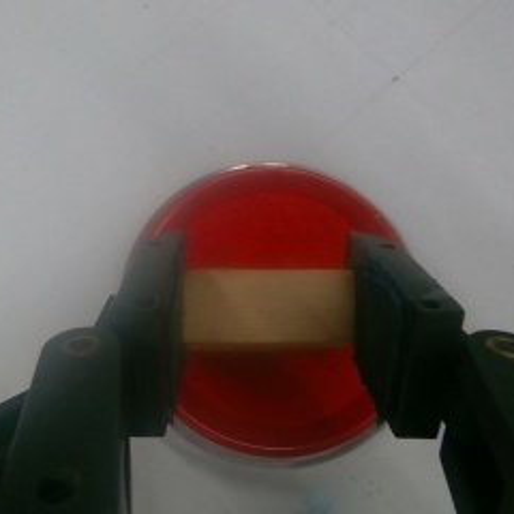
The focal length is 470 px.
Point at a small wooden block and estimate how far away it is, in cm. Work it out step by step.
Pixel: (268, 307)
Edges: (185, 311), (352, 311)
Size in pixels = 352 - 185 = 167 px
Real size ≈ 3.1 cm
Depth = focal length * real size / size in pixels = 470 * 3.1 / 167 = 8.7 cm
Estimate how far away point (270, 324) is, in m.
0.085
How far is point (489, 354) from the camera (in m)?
0.065
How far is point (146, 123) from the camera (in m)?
0.148
